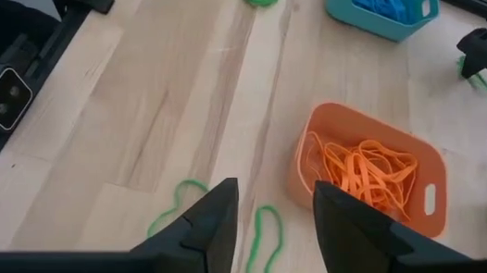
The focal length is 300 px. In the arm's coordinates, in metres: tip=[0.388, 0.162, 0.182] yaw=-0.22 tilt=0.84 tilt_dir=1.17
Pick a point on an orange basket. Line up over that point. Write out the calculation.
Orange basket: at (374, 179)
Where the gripper would land: (221, 249)
Gap right in the image ≈ 0.148 m
Gap up in the image ≈ 0.067 m
Image right, in the arm's axes = (cos(yaw), sin(yaw)) = (cos(-0.22), sin(-0.22)) = (0.976, -0.218)
Image up, in the arm's axes = (-sin(yaw), cos(yaw)) = (0.218, 0.976)
Move = gap right · image right + gap up · image up = 0.148 · (0.976, -0.218) + 0.067 · (0.218, 0.976) = (0.159, 0.033) m
Goal = tip + move = (0.388, 0.162) + (0.159, 0.033) = (0.547, 0.195) m
Length of the move = √(0.159² + 0.033²) = 0.162 m
Lined up to begin with (within 0.02 m)? 0.162 ≥ 0.02, so no
